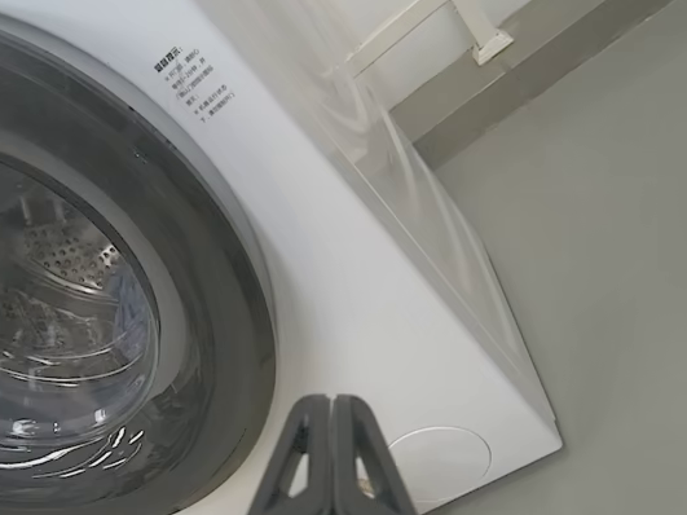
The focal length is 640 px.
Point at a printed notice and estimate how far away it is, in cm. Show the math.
Pixel: (184, 66)
Endpoints: (170, 50), (219, 112)
Size in the image = √((219 − 170)² + (112 − 50)²) = 79 px
Real size ≈ 4.5 cm
Distance = focal length × real size / size in the image = 640 × 4.5 / 79 = 36.5 cm
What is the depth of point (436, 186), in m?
0.75
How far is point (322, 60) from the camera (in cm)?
58.6
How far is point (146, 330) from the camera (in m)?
0.49
